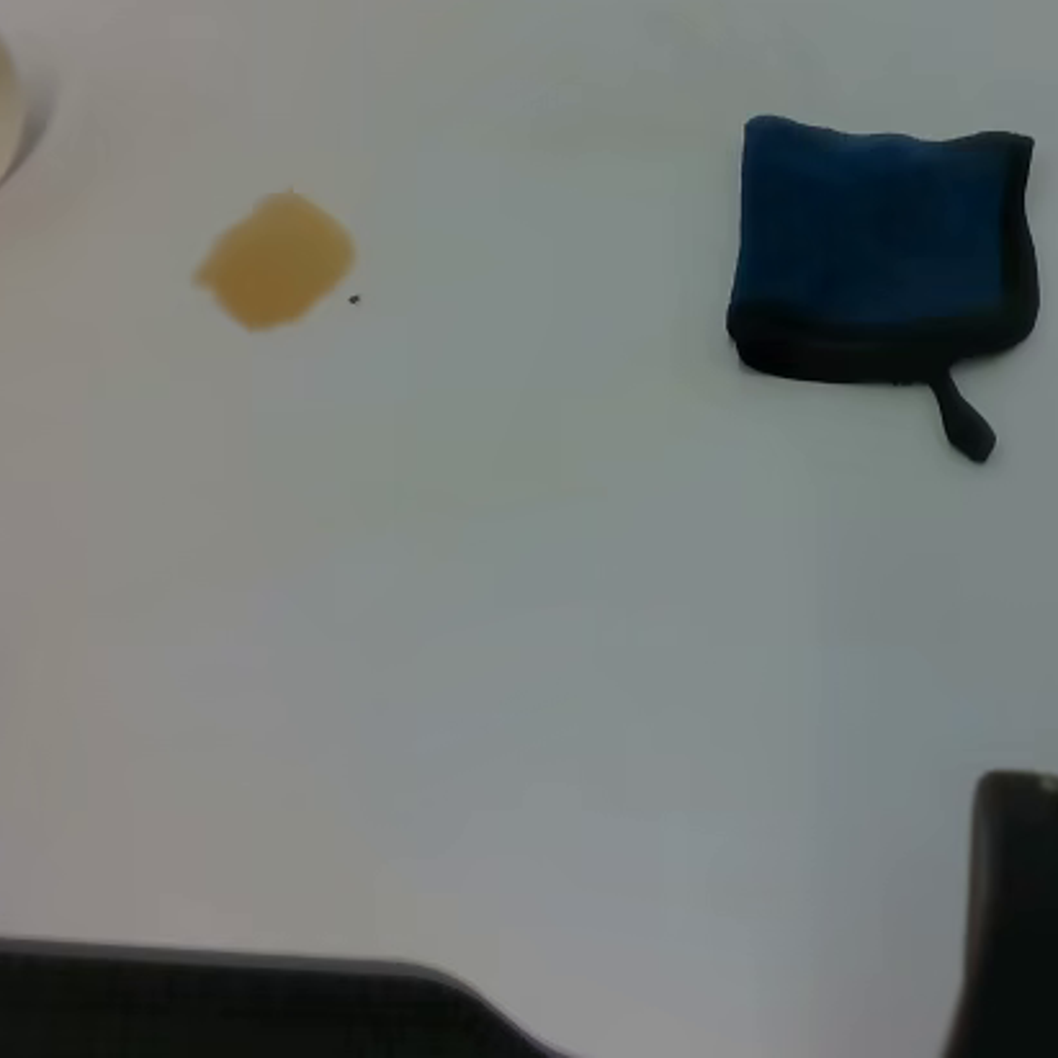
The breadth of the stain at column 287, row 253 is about 56 millimeters.
